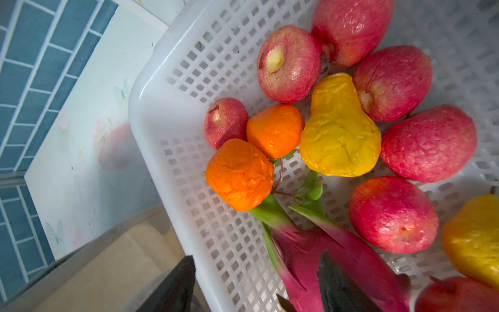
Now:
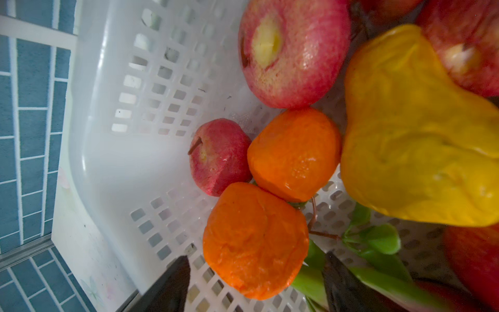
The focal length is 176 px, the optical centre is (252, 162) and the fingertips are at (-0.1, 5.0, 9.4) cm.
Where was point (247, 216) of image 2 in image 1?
[241, 152]
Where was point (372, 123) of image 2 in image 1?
[318, 115]
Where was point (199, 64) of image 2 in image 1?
[231, 59]
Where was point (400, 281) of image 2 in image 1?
[318, 213]
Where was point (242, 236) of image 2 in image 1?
[236, 161]
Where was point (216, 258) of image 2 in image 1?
[217, 173]
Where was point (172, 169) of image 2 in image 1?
[191, 121]
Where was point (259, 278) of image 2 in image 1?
[240, 187]
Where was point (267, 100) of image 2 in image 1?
[268, 92]
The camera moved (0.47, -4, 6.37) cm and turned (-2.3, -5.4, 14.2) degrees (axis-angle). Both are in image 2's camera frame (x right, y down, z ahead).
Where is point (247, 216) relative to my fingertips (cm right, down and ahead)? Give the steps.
In image 1: (241, 152)
Lens distortion: small, but non-square pixels can throw off triangulation
Depth by eye ≈ 9.4 cm
Right of the camera ≈ -0.3 cm
Down from the camera ≈ 2.7 cm
From the fingertips = (right, down, depth) - fingertips = (-0.3, 2.7, 9.4) - (-0.1, 5.0, 9.4) = (-0.2, -2.3, 0.0) cm
Between the fingers? no
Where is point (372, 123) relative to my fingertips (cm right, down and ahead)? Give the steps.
In image 1: (318, 115)
Lens distortion: small
Without the rotation = (318, 115) rotated by (2.3, 5.4, -14.2) degrees = (323, 88)
Parallax in x = 323 - 372 = -49 px
Pixels from centre = 323 - 252 = 71 px
Depth = (focal length * move right - pixels from centre * move ahead) / parallax = (176 * 0.47 - 71 * 6.37) / (-49) = (82.72 - 452.27) / (-49) = -369.55 / (-49) = 7.5 cm
Right of the camera = (x - centre x) * depth / focal length = (372 - 252) * 7.5 / 176 = 5.1 cm
Down from the camera = (y - centre y) * depth / focal length = (123 - 162) * 7.5 / 176 = -1.7 cm
From the fingertips = (right, down, depth) - fingertips = (5.1, -1.7, 7.5) - (-0.1, 5.0, 9.4) = (5.2, -6.7, -1.9) cm
Between the fingers? no
